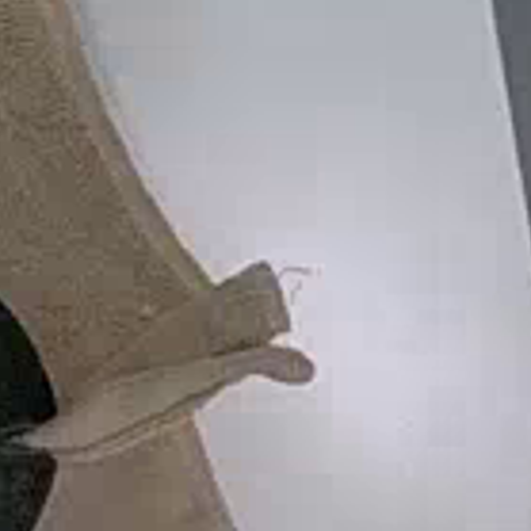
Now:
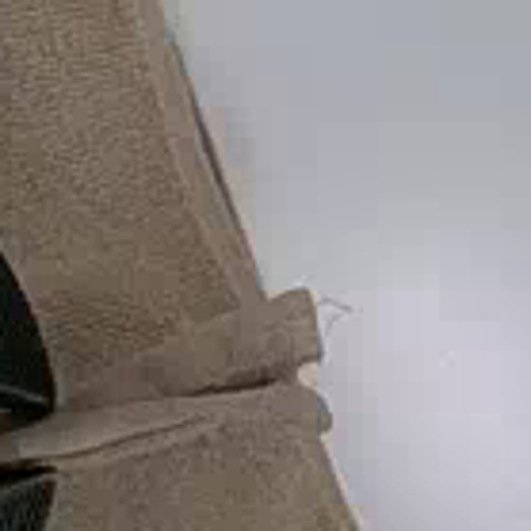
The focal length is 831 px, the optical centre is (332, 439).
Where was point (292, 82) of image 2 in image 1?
[188, 142]
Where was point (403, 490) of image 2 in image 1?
[268, 479]
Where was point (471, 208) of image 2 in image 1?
[339, 245]
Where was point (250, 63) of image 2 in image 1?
[152, 127]
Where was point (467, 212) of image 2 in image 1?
[336, 248]
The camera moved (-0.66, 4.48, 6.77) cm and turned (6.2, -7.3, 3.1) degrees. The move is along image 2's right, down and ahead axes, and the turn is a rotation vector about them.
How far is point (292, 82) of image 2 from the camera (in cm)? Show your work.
In image 1: (188, 142)
Lens distortion: small
With the camera's turn undone = (188, 142) rotated by (-6.2, 7.3, -3.1) degrees = (285, 249)
Parallax in y = 249 − 82 = 167 px
Pixels from centre = 249 − 439 = -190 px
Depth = (focal length × move down − pixels from centre × move ahead) / parallax = (831 × 4.48 − (-190) × 6.77) / 167 = (3722.88 − (-1286.3)) / 167 = 5009.18 / 167 = 30.0 cm
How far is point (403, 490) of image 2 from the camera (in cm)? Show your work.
In image 1: (268, 479)
Lens distortion: small
With the camera's turn undone = (268, 479) rotated by (-6.2, 7.3, -3.1) degrees = (379, 570)
Parallax in y = 570 − 490 = 80 px
Pixels from centre = 570 − 439 = 131 px
Depth = (focal length × move down − pixels from centre × move ahead) / parallax = (831 × 4.48 − 131 × 6.77) / 80 = (3722.88 − 886.87) / 80 = 2836.01 / 80 = 35.5 cm
